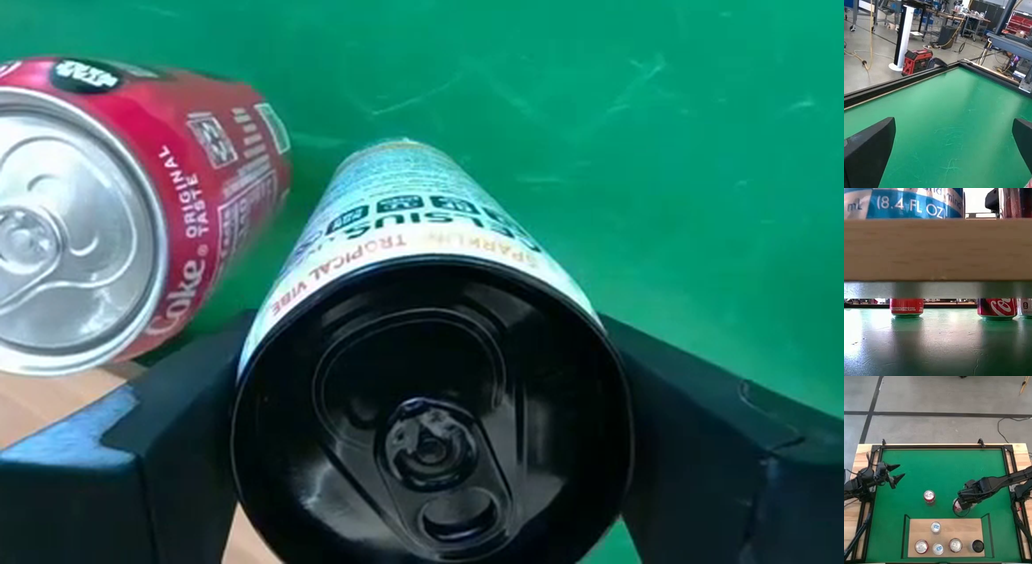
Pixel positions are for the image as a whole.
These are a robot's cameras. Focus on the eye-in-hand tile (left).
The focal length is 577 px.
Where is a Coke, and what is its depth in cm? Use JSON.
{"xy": [59, 208], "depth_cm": 10.6}
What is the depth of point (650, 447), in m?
0.075
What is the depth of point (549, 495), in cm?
7.5
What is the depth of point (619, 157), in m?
0.208
